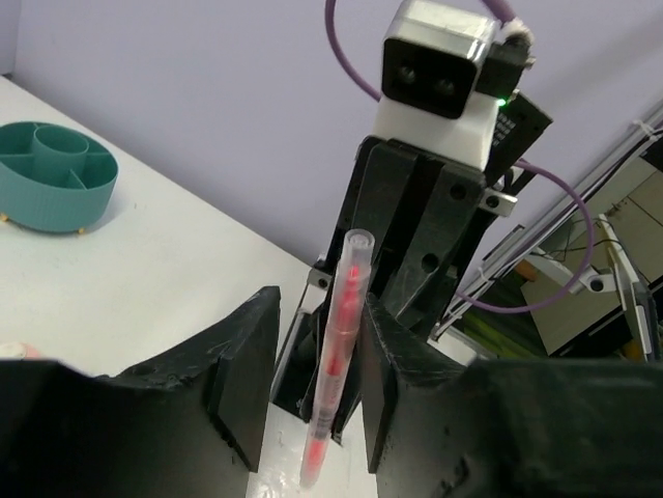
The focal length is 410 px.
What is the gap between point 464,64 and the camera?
0.163 meters

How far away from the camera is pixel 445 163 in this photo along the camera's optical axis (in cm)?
18.7

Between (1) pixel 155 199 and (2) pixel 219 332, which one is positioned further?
(1) pixel 155 199

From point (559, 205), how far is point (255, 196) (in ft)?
1.884

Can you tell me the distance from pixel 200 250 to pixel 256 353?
63.0 centimetres

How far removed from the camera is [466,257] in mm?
218

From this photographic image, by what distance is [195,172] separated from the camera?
0.827 metres

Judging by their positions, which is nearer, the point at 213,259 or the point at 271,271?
the point at 213,259

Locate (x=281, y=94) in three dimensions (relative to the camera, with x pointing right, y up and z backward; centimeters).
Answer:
(-9.0, 28.1, -72.3)

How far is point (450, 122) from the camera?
0.620 feet

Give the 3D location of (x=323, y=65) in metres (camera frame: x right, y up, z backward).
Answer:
(-0.013, 0.317, -0.688)

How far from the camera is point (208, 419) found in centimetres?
6.7

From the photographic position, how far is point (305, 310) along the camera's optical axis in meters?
0.699

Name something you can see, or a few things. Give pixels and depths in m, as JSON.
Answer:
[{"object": "pink pen", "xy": [337, 363], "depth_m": 0.150}]

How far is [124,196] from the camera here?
2.285ft

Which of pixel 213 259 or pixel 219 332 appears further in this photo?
pixel 213 259

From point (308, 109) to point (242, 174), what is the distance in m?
0.188

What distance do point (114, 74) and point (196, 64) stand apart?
0.169 metres
